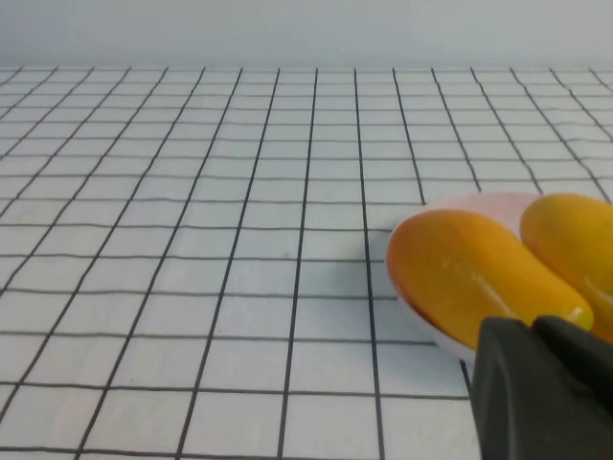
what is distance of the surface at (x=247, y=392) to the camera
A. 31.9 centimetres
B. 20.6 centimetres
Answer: A. 31.9 centimetres
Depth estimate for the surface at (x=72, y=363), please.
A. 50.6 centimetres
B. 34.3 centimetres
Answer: B. 34.3 centimetres
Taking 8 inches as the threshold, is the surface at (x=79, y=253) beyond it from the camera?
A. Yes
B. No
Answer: A. Yes
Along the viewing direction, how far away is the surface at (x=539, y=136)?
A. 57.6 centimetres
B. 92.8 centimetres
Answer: A. 57.6 centimetres
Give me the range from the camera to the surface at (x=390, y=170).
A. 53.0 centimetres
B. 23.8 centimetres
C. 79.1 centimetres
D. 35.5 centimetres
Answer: A. 53.0 centimetres
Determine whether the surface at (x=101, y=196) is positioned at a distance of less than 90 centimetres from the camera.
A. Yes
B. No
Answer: A. Yes
